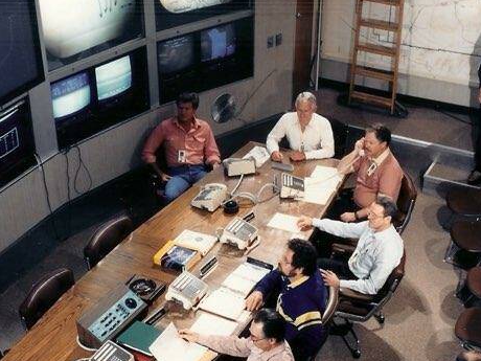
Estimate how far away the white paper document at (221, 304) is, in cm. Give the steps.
Opposite edges: (204, 296), (245, 311)
Physical span ~ 26.5 cm
Span in pixels = sqrt((245 - 204)**2 + (311 - 296)**2) = 44 px
Focal length ~ 830 px
Distance from the camera = focal length * physical span / span in pixels = 830 * 26.5 / 44 = 499.9 cm
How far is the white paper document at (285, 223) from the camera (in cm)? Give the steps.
Opposite edges: (267, 222), (300, 231)
Physical span ~ 23.7 cm
Span in pixels = sqrt((300 - 267)**2 + (231 - 222)**2) = 34 px
Distance from the camera = focal length * physical span / span in pixels = 830 * 23.7 / 34 = 578.6 cm
